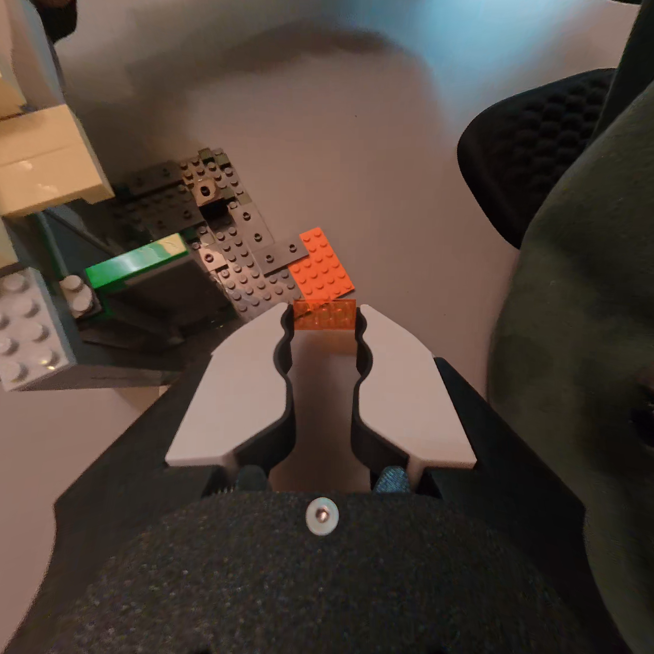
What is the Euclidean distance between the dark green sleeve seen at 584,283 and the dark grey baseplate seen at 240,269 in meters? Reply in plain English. Around 0.189 m.
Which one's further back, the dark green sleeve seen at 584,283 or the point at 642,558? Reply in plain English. The more distant is the dark green sleeve seen at 584,283.
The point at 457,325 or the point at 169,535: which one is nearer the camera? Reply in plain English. Looks like the point at 169,535.
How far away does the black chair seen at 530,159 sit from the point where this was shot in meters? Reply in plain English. 0.193 m.
